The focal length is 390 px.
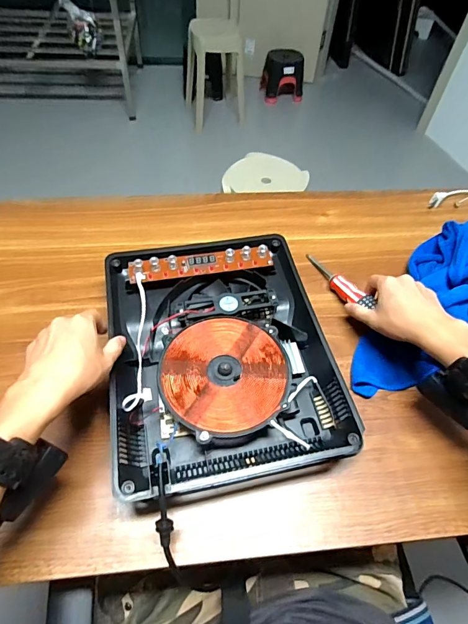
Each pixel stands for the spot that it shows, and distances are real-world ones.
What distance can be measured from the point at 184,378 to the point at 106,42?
241.0cm

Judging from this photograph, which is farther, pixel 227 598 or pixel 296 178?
pixel 296 178

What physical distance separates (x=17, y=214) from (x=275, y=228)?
46.0 centimetres

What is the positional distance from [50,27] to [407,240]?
2375 millimetres

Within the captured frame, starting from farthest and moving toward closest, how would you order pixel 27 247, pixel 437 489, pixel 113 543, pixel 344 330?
pixel 27 247, pixel 344 330, pixel 437 489, pixel 113 543

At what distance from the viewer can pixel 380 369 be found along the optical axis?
53.6 centimetres

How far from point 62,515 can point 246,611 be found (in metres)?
0.252

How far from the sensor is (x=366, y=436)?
19.18 inches

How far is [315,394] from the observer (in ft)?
1.631

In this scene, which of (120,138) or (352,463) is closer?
(352,463)

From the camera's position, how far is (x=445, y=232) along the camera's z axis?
0.652 metres

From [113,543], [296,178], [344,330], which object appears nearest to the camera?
[113,543]

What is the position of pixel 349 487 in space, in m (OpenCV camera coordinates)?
(0.133, 0.204, 0.452)

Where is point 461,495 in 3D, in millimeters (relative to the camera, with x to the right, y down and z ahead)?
(265, 214, 454)

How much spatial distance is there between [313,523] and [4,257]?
1.977ft

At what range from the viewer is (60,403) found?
1.173ft

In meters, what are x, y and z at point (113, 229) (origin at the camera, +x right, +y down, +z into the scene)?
(-0.213, -0.145, 0.690)

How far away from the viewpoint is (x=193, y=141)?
7.367ft

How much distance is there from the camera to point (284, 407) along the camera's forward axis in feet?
1.493

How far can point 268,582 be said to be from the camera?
0.524 metres

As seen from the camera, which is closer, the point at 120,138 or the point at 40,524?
the point at 40,524

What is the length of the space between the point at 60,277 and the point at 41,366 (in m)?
0.285

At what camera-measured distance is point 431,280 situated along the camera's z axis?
2.004 ft
